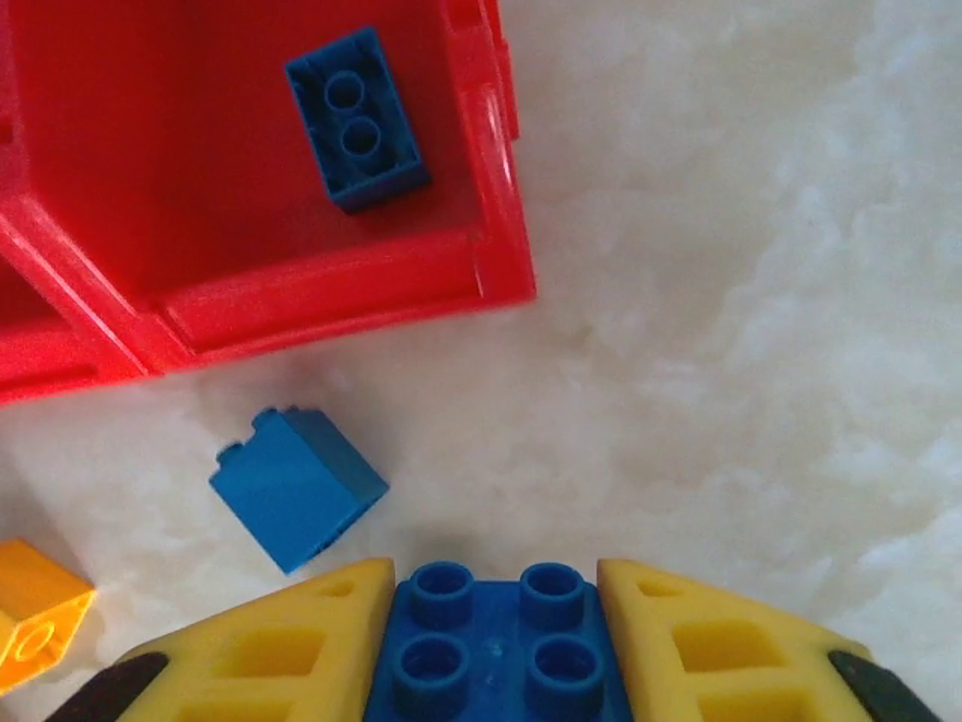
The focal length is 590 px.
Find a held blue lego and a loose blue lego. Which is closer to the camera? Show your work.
Held blue lego: pixel (496, 650), depth ~ 8.0 cm
Loose blue lego: pixel (298, 485), depth ~ 17.6 cm
Comparison: 8.0 < 17.6
Answer: held blue lego
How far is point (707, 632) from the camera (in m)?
0.070
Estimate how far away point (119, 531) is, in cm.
21.7
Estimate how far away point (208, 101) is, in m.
0.214
